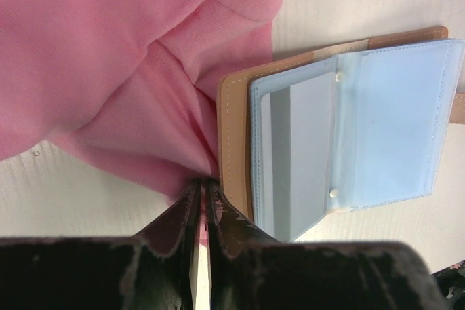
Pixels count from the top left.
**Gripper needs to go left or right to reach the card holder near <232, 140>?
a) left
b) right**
b) right

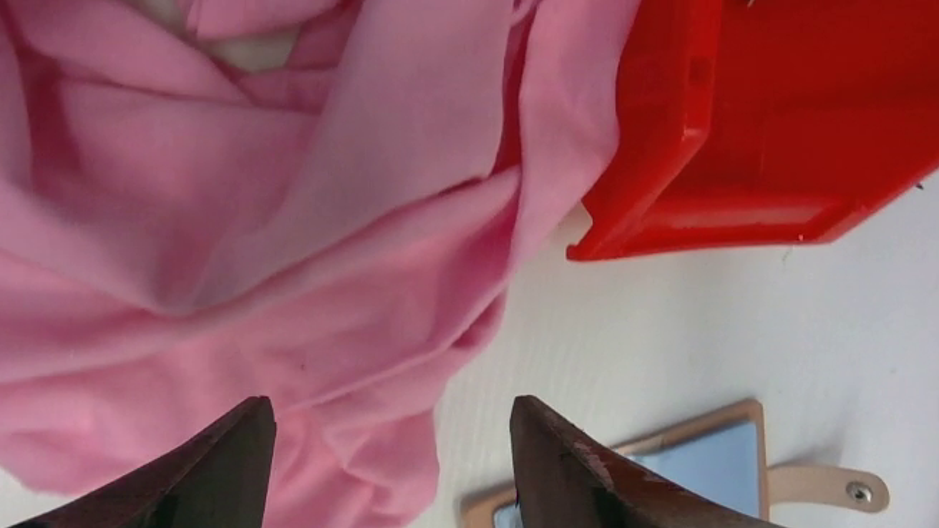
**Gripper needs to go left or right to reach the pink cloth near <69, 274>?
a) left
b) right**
a) left

